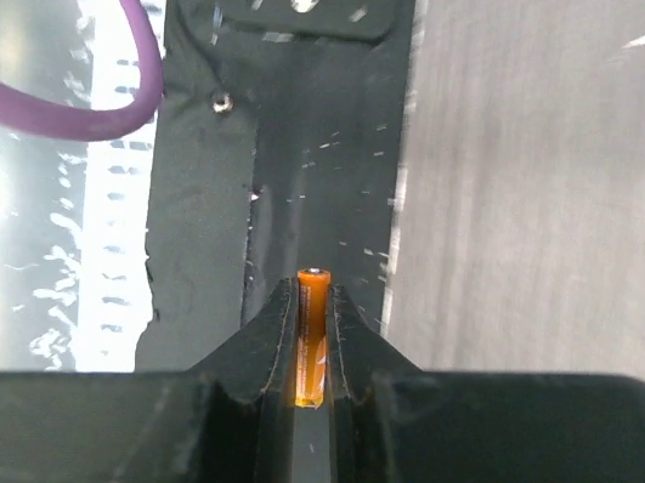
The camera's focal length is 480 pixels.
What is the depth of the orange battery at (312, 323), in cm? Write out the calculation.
Physical span ≈ 3.7 cm
Edges: (311, 407), (314, 269)
Span in pixels = √((314 − 311)² + (407 − 269)²) = 138 px
Depth = focal length × physical span / span in pixels = 480 × 3.7 / 138 = 12.9 cm
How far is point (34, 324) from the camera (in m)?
0.20
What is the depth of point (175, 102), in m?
0.19
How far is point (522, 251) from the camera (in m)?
0.20
